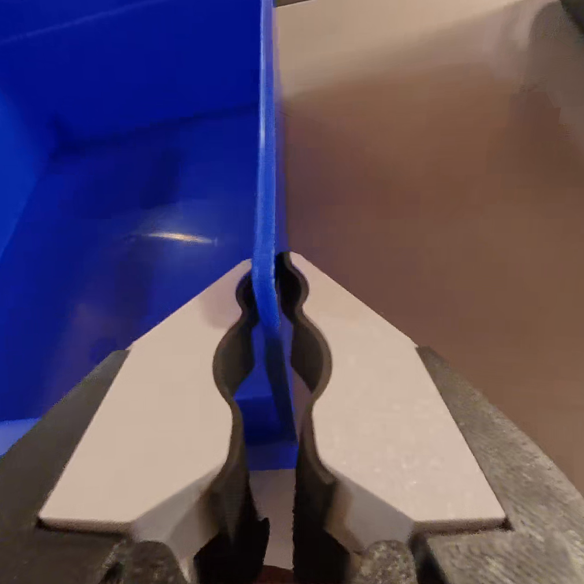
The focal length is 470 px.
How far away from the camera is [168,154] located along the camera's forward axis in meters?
0.325

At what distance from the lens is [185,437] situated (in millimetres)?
75

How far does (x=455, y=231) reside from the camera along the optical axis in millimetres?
236

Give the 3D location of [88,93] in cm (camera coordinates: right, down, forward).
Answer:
(-14.9, -14.3, 33.8)

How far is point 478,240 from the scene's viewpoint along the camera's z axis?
23.0 centimetres

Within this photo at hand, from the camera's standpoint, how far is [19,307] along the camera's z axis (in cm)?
25.4

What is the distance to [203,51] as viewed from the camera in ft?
1.045

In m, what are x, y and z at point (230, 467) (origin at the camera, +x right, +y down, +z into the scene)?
(-0.010, 0.027, 0.071)

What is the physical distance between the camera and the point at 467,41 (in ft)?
1.149

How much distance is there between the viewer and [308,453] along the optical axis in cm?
7.3

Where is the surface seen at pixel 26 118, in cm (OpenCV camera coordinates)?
(-19.7, -12.6, 33.8)

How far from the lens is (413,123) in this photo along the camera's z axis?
0.983ft
